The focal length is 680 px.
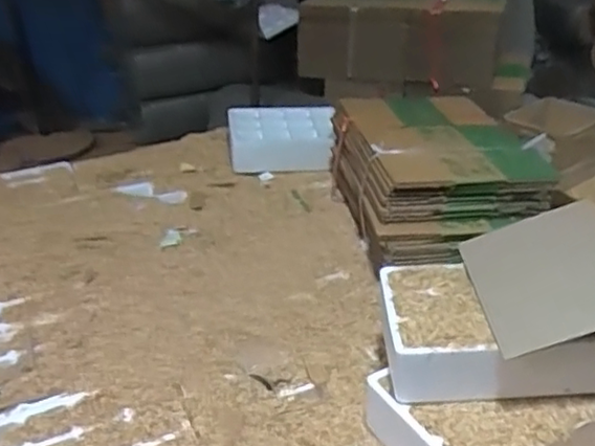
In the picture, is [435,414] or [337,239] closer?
[435,414]

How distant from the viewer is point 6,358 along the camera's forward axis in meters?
0.928

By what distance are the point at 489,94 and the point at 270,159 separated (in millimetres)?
498

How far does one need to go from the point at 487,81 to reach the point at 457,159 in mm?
441

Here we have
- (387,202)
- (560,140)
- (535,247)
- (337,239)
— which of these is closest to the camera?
(535,247)

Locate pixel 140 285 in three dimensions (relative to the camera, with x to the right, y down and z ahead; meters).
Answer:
(-0.238, 0.095, 1.049)

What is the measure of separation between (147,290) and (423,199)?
1.452 feet

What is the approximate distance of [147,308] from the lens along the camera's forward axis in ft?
3.267

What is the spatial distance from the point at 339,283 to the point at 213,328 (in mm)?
228

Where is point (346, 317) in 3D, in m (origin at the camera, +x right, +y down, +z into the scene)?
(0.071, 0.137, 0.983)

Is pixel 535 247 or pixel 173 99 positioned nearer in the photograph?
pixel 535 247

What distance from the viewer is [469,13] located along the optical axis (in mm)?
1413

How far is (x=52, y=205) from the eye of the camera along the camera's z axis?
1.267m

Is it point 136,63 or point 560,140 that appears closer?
point 560,140

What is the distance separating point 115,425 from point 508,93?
1.034 m

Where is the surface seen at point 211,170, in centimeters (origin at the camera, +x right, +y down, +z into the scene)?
(-17.6, -10.8, 140.0)

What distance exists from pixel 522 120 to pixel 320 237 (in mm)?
527

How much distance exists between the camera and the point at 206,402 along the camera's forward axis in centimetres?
85.5

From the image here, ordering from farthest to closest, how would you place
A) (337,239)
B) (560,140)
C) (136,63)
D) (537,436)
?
(136,63) > (560,140) > (337,239) > (537,436)

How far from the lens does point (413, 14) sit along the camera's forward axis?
1431 millimetres

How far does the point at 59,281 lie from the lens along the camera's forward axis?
1.070 meters

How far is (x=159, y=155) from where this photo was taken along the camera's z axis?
1.414 metres

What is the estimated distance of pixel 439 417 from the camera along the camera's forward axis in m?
0.728
